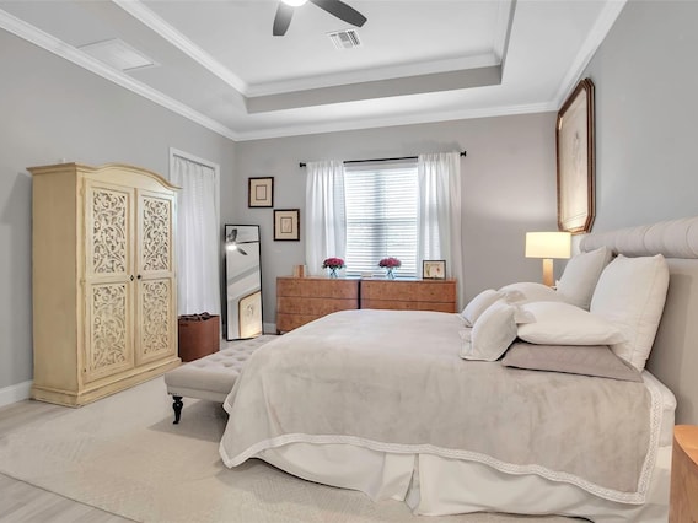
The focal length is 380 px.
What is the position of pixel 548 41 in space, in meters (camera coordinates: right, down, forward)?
(1.58, -1.74, 2.99)

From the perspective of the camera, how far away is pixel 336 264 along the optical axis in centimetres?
473

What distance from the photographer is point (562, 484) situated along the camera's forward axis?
1520mm

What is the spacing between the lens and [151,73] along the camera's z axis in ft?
11.9

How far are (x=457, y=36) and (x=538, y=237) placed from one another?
6.38ft

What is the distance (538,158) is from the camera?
167 inches

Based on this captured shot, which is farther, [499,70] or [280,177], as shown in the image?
[280,177]

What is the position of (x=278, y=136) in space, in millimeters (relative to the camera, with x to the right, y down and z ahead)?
(-957, -1697, 5253)

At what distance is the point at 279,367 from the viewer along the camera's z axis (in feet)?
6.22

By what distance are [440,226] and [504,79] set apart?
1652 millimetres

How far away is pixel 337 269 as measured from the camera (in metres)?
4.88

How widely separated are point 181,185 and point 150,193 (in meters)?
1.07

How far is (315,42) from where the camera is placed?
3497mm

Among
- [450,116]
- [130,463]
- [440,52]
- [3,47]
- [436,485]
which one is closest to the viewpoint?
[436,485]

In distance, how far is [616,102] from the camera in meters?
2.56

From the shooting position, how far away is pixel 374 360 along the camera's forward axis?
1.79 meters

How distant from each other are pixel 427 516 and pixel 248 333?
3.85m

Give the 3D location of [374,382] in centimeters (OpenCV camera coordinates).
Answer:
(11, 55, 173)

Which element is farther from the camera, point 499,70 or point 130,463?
point 499,70

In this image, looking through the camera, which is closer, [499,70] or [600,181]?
[600,181]

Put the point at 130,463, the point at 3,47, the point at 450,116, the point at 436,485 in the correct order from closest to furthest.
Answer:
the point at 436,485 → the point at 130,463 → the point at 3,47 → the point at 450,116

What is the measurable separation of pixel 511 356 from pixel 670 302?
2.30ft

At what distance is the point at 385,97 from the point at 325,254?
6.63ft
